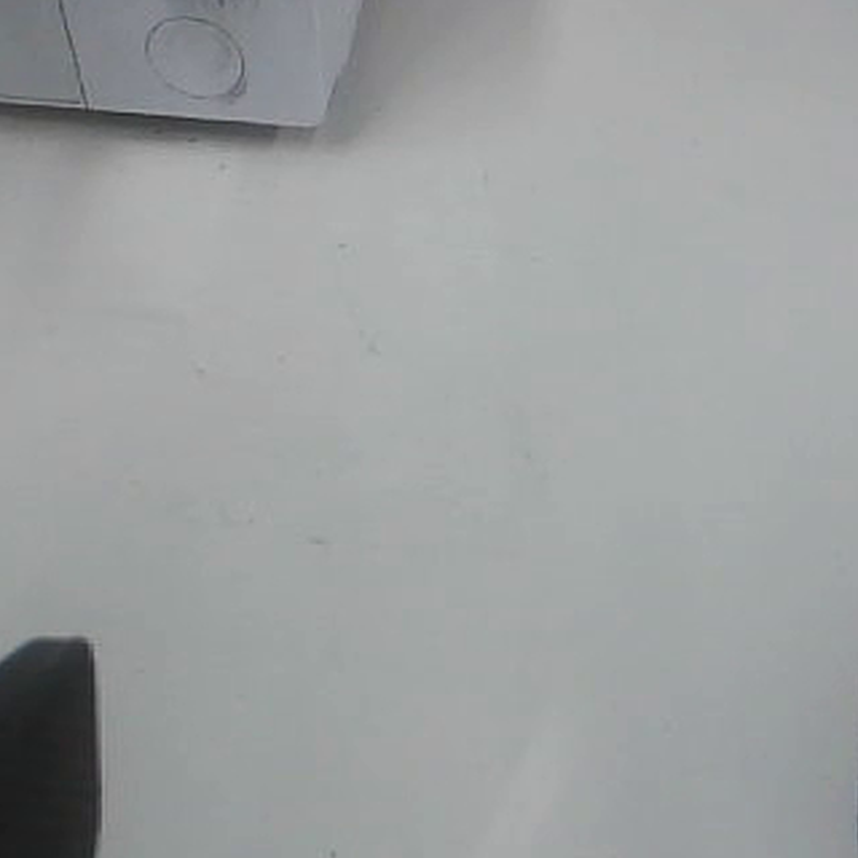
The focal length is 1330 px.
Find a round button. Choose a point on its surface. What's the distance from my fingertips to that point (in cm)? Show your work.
Where the fingertips would meet: at (490, 732), depth ~ 12.0 cm
Round button: at (194, 54), depth ~ 49.7 cm
Ahead = object depth - fingertip depth = 49.7 - 12.0 = 37.7 cm
Right of the fingertips ~ -10.9 cm
Down from the fingertips ~ -15.4 cm
Straight-line distance = sqrt(ahead**2 + right**2 + down**2) = sqrt(37.7**2 + (-10.9)**2 + (-15.4)**2) = 42.2 cm
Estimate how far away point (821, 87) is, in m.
0.573
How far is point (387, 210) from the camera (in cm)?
51.5
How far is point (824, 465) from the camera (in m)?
0.443
